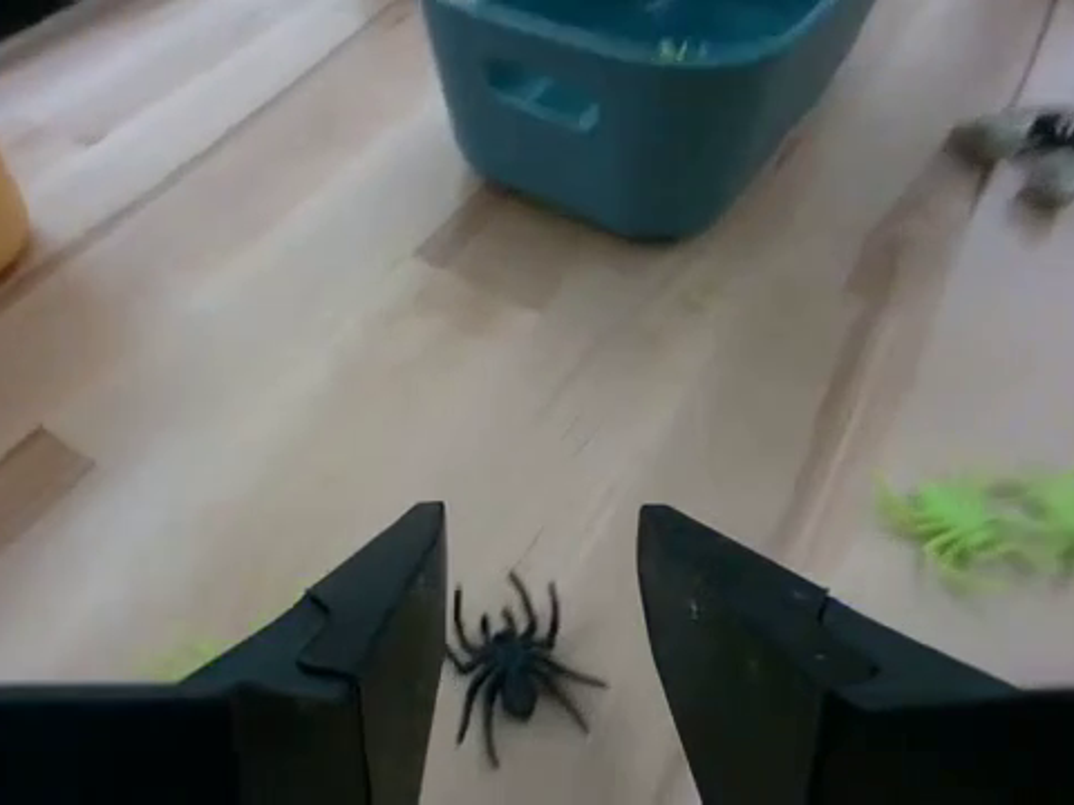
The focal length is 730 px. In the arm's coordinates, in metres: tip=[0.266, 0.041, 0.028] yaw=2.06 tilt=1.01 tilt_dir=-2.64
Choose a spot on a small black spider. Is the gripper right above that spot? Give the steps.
Small black spider: at (511, 667)
Spot straight below the gripper: (535, 632)
Error right in the image ~ -0.005 m
Error up in the image ~ -0.007 m
Image right, in the arm's axes = (cos(yaw), sin(yaw)) = (cos(2.06), sin(2.06)) = (-0.470, 0.883)
Image up, in the arm's axes = (-sin(yaw), cos(yaw)) = (-0.883, -0.470)
Move = error right * image right + error up * image up = -0.005 * (-0.470, 0.883) + (-0.007) * (-0.883, -0.470) = (0.009, -0.001) m
Target = tip + move = (0.266, 0.041) + (0.009, -0.001) = (0.275, 0.040) m
Distance to move = sqrt(0.009**2 + (-0.001)**2) = 0.009 m
Lined up (within 0.02 m)? 0.009 < 0.02, so yes
